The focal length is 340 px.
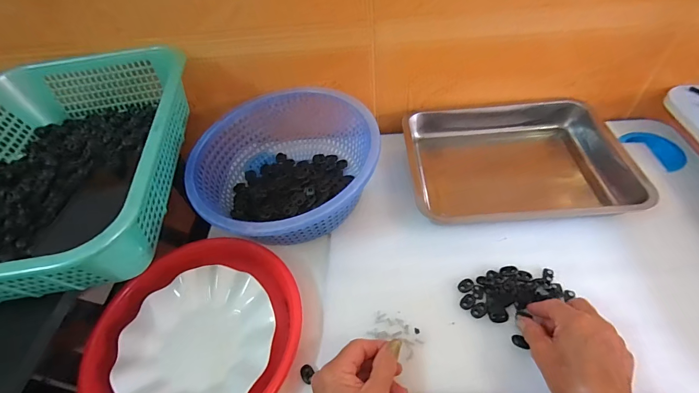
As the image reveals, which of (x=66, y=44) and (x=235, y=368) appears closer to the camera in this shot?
(x=235, y=368)

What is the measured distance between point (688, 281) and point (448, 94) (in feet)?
1.370

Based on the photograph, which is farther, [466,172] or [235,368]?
[466,172]

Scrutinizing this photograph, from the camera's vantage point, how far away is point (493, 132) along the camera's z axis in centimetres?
62.9

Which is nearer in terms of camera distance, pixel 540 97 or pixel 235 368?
pixel 235 368

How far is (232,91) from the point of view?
1.951 feet

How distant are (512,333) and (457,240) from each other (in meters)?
0.130

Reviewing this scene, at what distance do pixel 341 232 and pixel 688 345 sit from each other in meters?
0.435

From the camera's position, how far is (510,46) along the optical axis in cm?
55.0

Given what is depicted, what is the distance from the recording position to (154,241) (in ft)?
1.278

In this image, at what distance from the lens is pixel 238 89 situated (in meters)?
0.593

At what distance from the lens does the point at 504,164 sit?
566mm

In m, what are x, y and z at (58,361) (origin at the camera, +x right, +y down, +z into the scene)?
(-0.433, 0.247, 0.506)

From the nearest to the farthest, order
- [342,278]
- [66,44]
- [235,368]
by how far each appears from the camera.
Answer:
[235,368]
[342,278]
[66,44]

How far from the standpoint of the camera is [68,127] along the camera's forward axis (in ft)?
1.823

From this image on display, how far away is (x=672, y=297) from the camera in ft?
1.357

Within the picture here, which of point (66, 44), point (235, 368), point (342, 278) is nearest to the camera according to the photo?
point (235, 368)

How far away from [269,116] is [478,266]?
410 millimetres

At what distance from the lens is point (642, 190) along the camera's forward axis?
0.457 m

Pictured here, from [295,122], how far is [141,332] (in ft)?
1.267

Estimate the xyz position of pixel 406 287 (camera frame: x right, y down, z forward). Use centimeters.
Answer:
(7.4, 11.9, 44.3)

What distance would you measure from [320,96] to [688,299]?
563mm

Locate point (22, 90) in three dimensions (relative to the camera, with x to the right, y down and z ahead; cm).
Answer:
(-49.0, -15.8, 50.8)
